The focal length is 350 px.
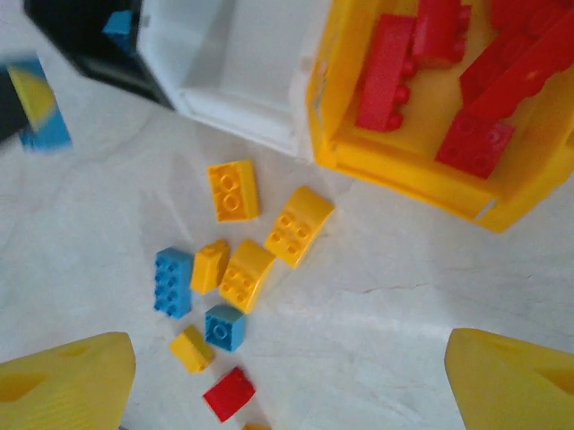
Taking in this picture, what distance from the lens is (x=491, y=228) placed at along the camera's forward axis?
0.650 feet

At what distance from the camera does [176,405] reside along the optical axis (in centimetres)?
40.8

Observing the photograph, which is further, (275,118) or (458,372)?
(275,118)

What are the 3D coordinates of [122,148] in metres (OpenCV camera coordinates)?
(-0.163, -0.069, 0.357)

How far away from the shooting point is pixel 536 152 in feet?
0.537

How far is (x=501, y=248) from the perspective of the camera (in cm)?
22.8

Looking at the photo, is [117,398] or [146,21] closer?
[117,398]

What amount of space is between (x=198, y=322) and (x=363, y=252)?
0.194 metres

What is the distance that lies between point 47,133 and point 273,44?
0.173m

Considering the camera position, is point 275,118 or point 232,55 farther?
point 232,55

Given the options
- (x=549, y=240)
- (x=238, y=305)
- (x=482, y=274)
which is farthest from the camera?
(x=238, y=305)

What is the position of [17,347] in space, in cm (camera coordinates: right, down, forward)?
(-41.7, 20.6, 54.9)

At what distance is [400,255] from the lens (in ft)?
0.845

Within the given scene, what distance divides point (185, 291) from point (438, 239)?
23.6cm

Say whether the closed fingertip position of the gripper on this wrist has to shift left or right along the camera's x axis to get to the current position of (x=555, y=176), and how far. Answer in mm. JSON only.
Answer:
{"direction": "right", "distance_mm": 113}

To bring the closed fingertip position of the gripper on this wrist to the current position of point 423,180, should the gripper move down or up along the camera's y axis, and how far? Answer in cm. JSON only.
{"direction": "up", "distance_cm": 5.6}

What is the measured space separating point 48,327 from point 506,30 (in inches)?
23.78

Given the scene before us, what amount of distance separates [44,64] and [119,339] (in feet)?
1.373

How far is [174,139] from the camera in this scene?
326 mm

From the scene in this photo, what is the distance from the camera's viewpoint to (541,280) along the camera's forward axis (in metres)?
0.222

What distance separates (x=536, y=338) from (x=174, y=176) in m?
0.313

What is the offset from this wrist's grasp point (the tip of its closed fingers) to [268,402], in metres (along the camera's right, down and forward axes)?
(-0.015, 0.148, 0.252)

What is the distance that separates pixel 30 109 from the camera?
0.730 feet

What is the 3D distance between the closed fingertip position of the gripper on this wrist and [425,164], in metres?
0.156

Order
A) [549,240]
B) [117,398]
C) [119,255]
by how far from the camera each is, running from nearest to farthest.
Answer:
[117,398], [549,240], [119,255]

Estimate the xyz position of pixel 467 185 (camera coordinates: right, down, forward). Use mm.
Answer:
(101, -17, 191)

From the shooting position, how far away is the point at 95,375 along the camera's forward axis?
7.6 centimetres
